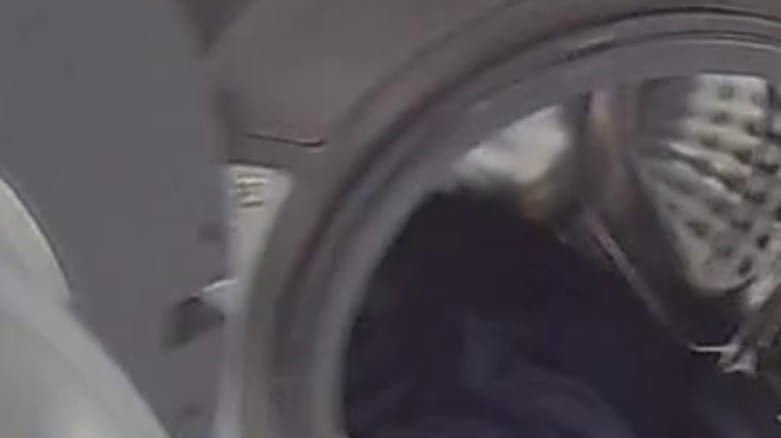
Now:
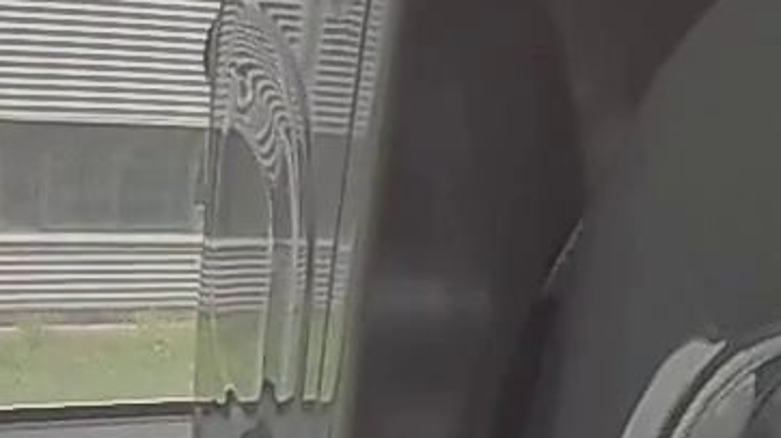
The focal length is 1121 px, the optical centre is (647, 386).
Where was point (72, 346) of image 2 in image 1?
out of view
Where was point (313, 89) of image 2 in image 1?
out of view
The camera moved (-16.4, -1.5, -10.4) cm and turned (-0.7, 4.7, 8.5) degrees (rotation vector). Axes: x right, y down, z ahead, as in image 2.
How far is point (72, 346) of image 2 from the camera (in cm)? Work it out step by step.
In image 1: out of view, so can't triangulate
Depth by eye ≈ 110.4 cm
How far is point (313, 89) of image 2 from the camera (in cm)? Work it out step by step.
In image 1: out of view, so can't triangulate
Depth by eye ≈ 44.1 cm
